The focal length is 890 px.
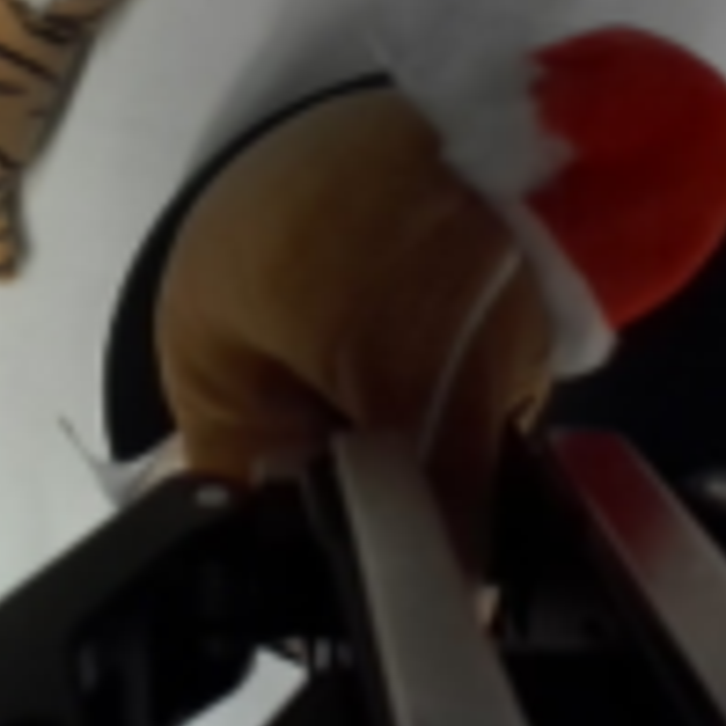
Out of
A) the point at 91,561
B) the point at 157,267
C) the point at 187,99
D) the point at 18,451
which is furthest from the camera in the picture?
the point at 18,451

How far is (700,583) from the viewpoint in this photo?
0.09 metres

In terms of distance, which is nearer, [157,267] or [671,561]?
[671,561]

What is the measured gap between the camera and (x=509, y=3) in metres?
0.27

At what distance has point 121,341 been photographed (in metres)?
0.22

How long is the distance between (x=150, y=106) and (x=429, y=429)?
18.4 centimetres

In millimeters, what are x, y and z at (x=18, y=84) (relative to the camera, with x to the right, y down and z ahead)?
(-90, -73, 217)

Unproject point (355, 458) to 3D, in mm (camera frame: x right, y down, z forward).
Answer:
(-1, 12, 111)

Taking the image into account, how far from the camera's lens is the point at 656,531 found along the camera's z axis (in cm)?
10.0

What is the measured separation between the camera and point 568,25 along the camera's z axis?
0.898 feet

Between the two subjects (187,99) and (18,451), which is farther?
(18,451)

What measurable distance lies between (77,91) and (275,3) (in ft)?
0.22

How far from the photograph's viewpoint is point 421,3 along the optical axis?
0.871 ft

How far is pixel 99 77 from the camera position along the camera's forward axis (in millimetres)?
260

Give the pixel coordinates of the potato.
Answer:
[304, 311]

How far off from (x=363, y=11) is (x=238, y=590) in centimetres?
20.6

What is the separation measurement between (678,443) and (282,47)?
0.544ft

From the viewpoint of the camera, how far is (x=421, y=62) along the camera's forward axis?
27.1 centimetres
